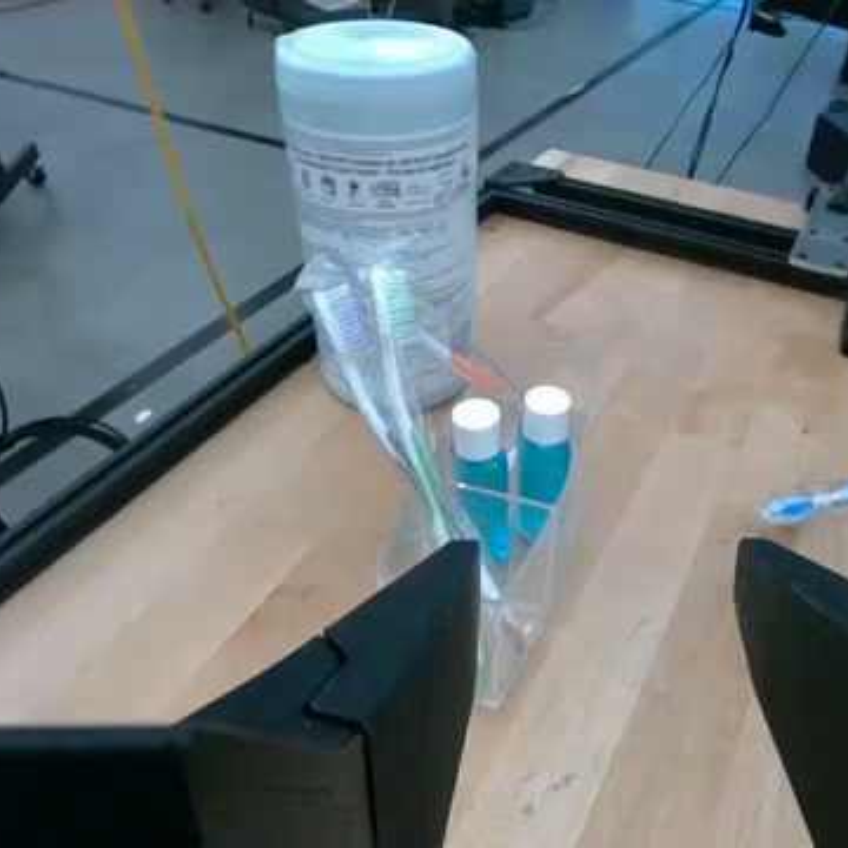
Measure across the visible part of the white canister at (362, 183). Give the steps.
Actual size: about 9.8 cm
Edge pixels: (293, 183), (474, 183)
Size in the image = 474 - 293 = 181 px
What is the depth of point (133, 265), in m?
2.327
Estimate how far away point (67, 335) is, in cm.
202.7
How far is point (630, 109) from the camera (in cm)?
353.4
